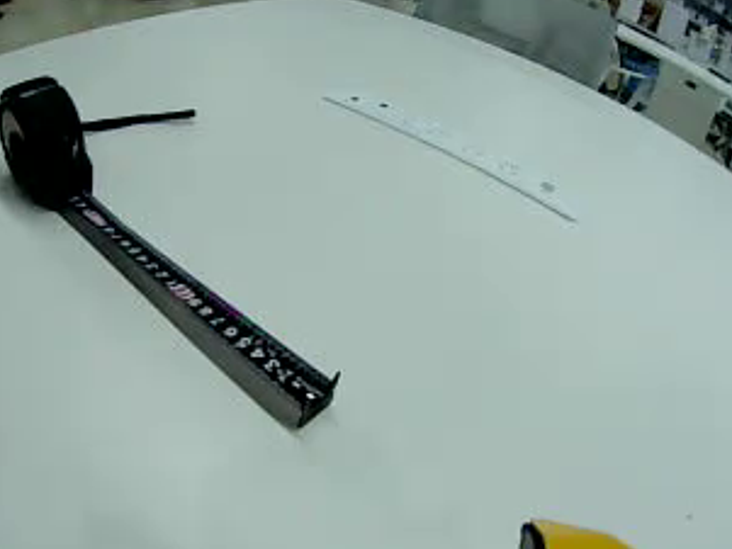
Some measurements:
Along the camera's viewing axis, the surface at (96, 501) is 7.2 in out.
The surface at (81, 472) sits 7.5 in from the camera.
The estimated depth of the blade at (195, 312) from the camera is 10.4 in.
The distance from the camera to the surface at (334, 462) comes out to 9.0 in.
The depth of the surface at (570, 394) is 11.6 in.
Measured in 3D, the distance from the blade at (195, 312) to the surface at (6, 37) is 156.6 in.
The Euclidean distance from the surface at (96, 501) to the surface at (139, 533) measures 1.0 in.
